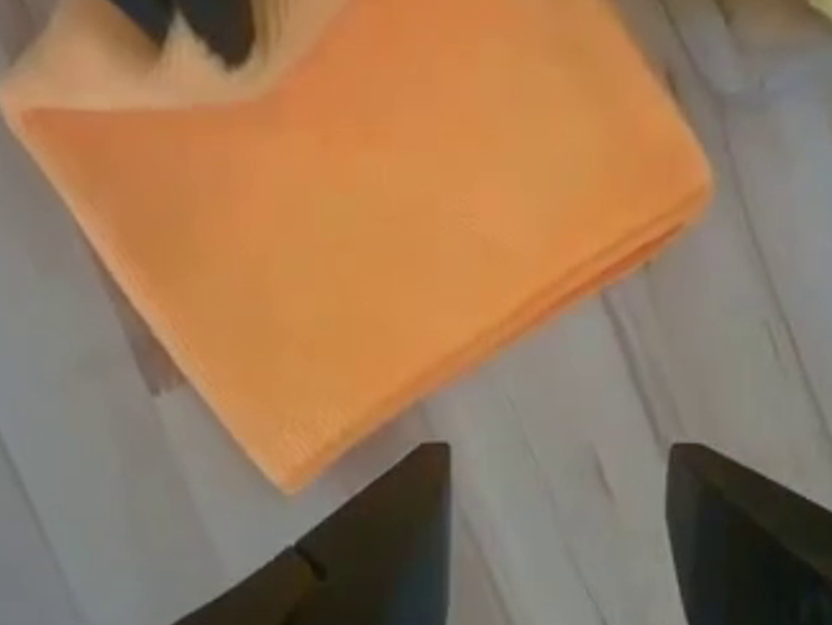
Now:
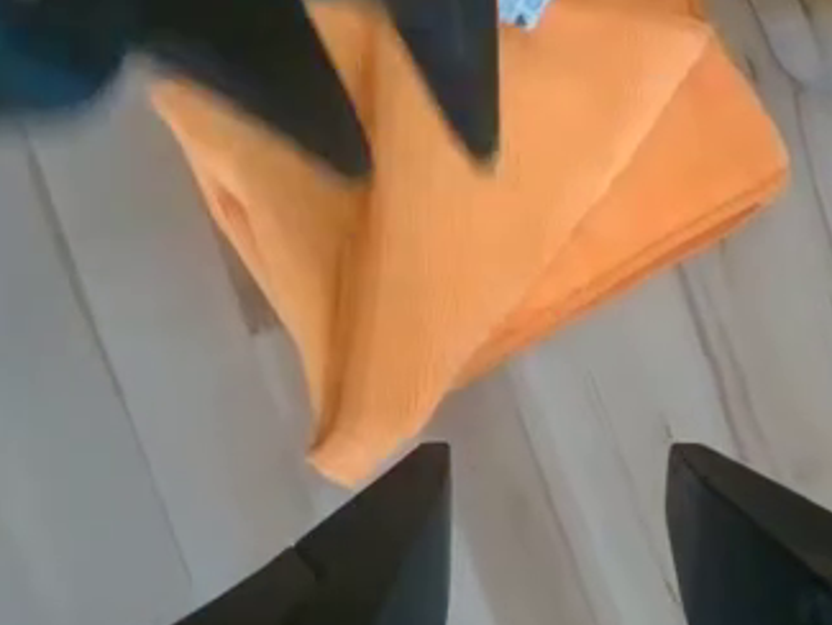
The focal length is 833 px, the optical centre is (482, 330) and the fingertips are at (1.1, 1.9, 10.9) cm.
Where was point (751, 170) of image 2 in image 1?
[674, 186]
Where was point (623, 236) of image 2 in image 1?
[543, 265]
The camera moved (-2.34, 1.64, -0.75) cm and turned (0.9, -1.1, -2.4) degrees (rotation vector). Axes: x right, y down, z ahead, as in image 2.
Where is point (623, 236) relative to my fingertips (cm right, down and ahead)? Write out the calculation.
Same point in image 1: (543, 265)
Lens distortion: small
Without the rotation = (543, 265) rotated by (-0.9, 1.1, 2.4) degrees = (561, 281)
Disparity in x = 561 - 623 = -62 px
Pixels from centre = 561 - 482 = 79 px
Depth = (focal length * move right - pixels from centre * move ahead) / disparity = (833 * (-2.34) - 79 * (-0.75)) / (-62) = (-1949.22 - (-59.25)) / (-62) = -1889.97 / (-62) = 30.5 cm
Right of the camera = (x - centre x) * depth / focal length = (623 - 482) * 30.5 / 833 = 5.2 cm
Down from the camera = (y - centre y) * depth / focal length = (236 - 330) * 30.5 / 833 = -3.4 cm
From the fingertips = (right, down, depth) - fingertips = (5.2, -3.4, 30.5) - (1.1, 1.9, 10.9) = (4.1, -5.3, 19.6) cm
Would the fingertips close on that exact spot? no
